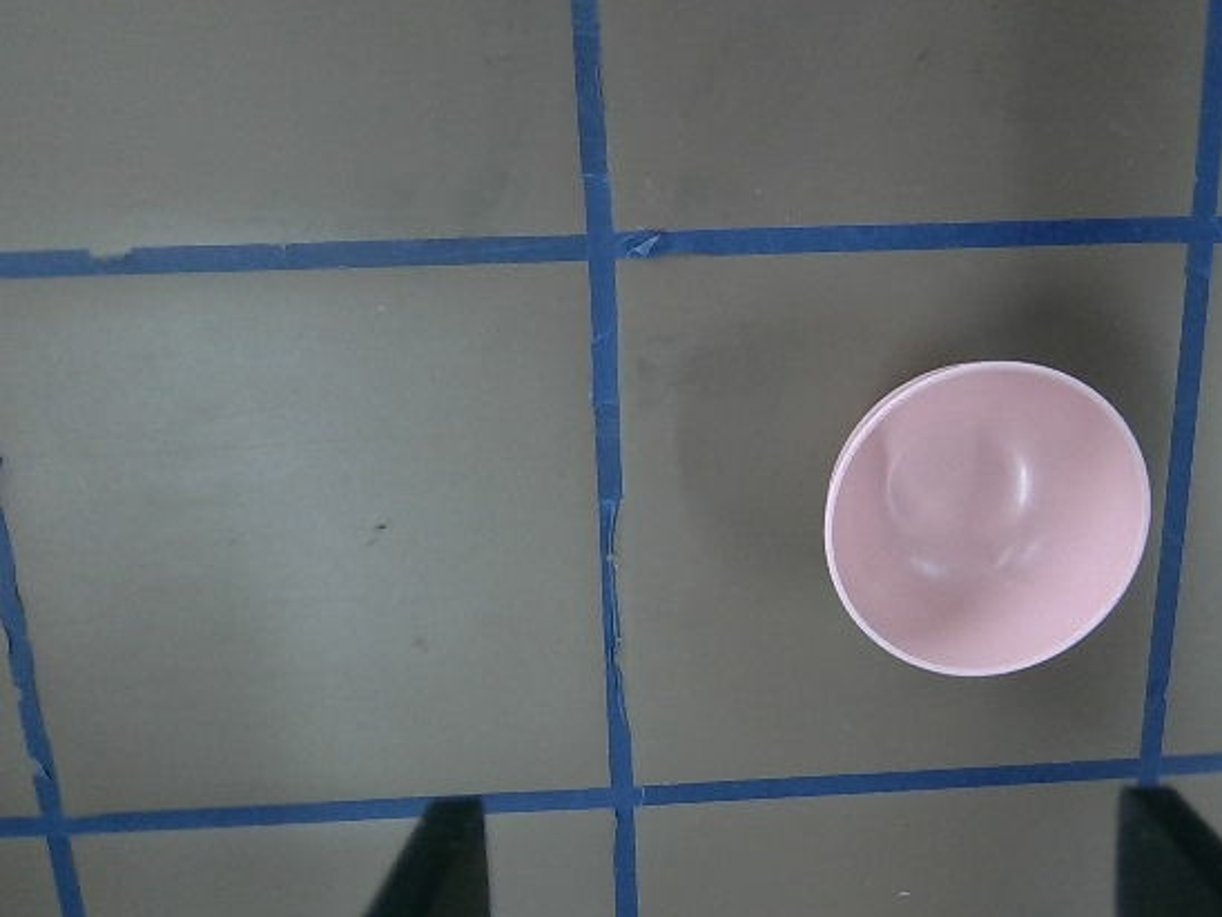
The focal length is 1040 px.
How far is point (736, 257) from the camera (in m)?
0.40
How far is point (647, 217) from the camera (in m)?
0.39
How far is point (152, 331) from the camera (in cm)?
39.0
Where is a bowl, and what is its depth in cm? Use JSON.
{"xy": [988, 494], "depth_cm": 42.2}
